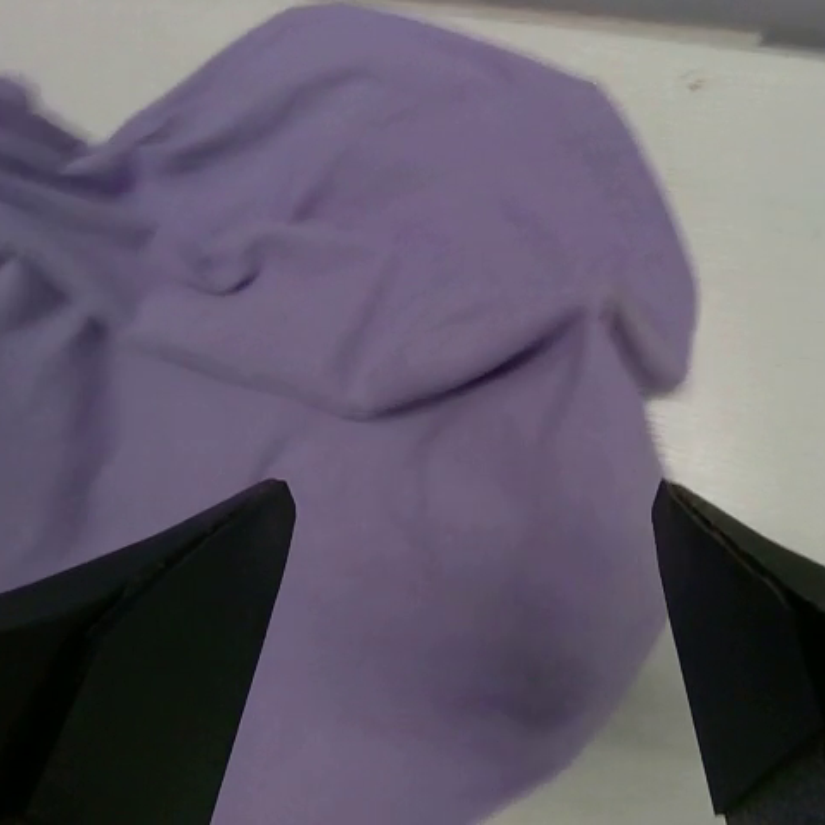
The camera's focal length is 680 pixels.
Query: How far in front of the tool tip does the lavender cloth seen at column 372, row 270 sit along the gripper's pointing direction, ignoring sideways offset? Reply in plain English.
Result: About 175 mm along the axis.
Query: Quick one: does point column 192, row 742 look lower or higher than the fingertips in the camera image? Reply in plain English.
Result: In the camera image, point column 192, row 742 appears lower than the fingertips.
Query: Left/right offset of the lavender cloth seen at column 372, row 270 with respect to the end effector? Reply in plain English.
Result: Best guess: 56 mm to the left.
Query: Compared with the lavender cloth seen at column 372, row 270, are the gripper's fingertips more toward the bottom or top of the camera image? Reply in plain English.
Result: The gripper's fingertips are nearer the bottom of the camera image than the lavender cloth seen at column 372, row 270.
